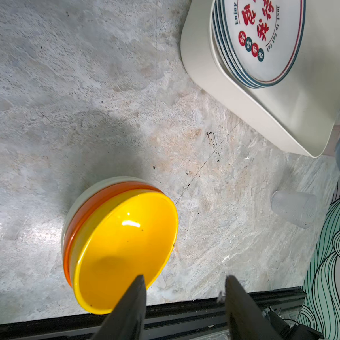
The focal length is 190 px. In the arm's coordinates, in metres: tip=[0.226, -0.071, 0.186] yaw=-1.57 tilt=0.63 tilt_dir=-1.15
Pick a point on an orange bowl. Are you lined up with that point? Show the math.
Orange bowl: at (93, 200)
Where the gripper would land, going straight down: (102, 190)
Offset right in the picture ≈ -0.023 m
Offset up in the picture ≈ 0.017 m (as if seen from straight overhead; perspective puts the point's pixel below the landing spot)
Picture right, in the arm's axes = (cos(yaw), sin(yaw)) = (cos(-1.57), sin(-1.57)) = (0.001, -1.000)
Picture up, in the arm's axes = (-sin(yaw), cos(yaw)) = (1.000, 0.001)
Move = offset right * picture right + offset up * picture up = -0.023 * (0.001, -1.000) + 0.017 * (1.000, 0.001) = (0.017, 0.023) m
New position = tip + move = (0.226, -0.071) + (0.017, 0.023) = (0.243, -0.048) m
Length of the move = sqrt(0.017^2 + 0.023^2) = 0.029 m
Lined up (within 0.02 m)? 0.029 >= 0.02, so no
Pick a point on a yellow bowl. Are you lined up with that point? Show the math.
Yellow bowl: at (120, 244)
Where the gripper would land, going straight down: (102, 190)
Offset right in the picture ≈ 0.003 m
Offset up in the picture ≈ -0.047 m
Picture right, in the arm's axes = (cos(yaw), sin(yaw)) = (cos(-1.57), sin(-1.57)) = (0.001, -1.000)
Picture up, in the arm's axes = (-sin(yaw), cos(yaw)) = (1.000, 0.001)
Move = offset right * picture right + offset up * picture up = 0.003 * (0.001, -1.000) + (-0.047) * (1.000, 0.001) = (-0.047, -0.003) m
New position = tip + move = (0.226, -0.071) + (-0.047, -0.003) = (0.179, -0.074) m
Length of the move = sqrt((-0.047)^2 + (-0.003)^2) = 0.047 m
Lined up (within 0.02 m)? 0.047 >= 0.02, so no
